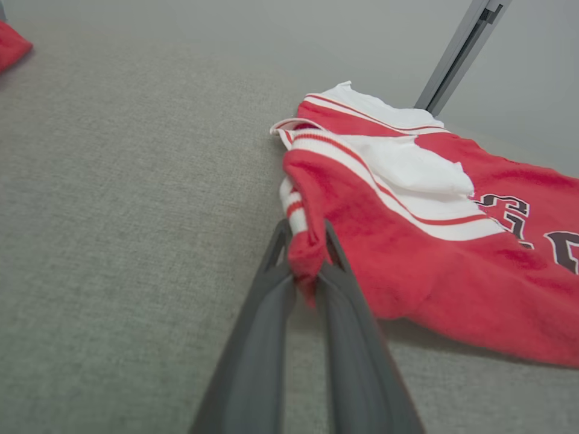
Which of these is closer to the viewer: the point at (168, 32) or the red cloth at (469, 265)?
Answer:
That would be the red cloth at (469, 265).
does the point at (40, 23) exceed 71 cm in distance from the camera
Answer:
No.
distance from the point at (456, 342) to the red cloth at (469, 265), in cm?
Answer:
Close to 4.1 cm.
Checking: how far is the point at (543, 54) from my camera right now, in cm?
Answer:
Its depth is about 53.7 cm.
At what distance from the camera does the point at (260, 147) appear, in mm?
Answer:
Roughly 219 mm.
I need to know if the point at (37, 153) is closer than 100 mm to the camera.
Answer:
No.
